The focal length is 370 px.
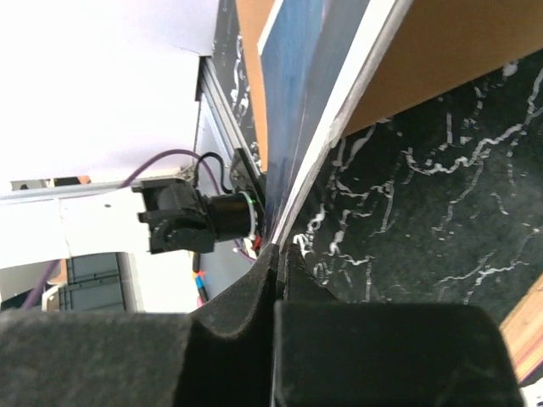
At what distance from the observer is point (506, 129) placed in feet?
0.577

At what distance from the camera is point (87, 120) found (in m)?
0.665

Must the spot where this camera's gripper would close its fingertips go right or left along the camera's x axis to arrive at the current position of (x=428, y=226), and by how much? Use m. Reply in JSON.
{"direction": "right", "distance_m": 0.099}

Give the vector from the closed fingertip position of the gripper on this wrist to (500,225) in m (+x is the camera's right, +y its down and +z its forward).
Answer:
(0.118, -0.007, 0.036)

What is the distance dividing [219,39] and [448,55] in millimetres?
437

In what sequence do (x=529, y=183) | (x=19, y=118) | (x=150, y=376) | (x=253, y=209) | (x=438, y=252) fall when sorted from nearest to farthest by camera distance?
(x=150, y=376)
(x=529, y=183)
(x=438, y=252)
(x=253, y=209)
(x=19, y=118)

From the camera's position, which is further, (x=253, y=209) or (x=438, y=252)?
(x=253, y=209)

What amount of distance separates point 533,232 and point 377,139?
0.411 feet

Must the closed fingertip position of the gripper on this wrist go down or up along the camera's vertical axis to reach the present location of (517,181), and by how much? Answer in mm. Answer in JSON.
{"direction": "up", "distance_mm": 30}

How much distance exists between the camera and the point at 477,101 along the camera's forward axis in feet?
0.619

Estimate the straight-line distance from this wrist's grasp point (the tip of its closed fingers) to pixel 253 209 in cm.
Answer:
33.5

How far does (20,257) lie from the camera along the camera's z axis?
38.3cm

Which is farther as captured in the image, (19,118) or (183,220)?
(19,118)

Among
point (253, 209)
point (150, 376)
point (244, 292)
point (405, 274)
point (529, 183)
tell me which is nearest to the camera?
point (150, 376)

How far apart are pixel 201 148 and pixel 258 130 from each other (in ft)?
1.050

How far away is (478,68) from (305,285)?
161 millimetres

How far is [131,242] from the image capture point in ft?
1.384

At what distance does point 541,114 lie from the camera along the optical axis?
160mm

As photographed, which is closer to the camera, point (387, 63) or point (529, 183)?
point (529, 183)

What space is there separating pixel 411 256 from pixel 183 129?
605mm

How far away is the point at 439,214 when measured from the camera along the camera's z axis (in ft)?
0.726

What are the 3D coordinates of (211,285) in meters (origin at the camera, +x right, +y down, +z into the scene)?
(-0.133, 0.183, 0.834)

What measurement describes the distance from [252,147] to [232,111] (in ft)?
0.295

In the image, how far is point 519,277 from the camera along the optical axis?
17.8cm

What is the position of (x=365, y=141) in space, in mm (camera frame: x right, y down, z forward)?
(72, -48, 279)

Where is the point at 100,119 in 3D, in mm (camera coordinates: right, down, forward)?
(-300, -149, 672)

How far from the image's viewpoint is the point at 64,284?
7.304ft
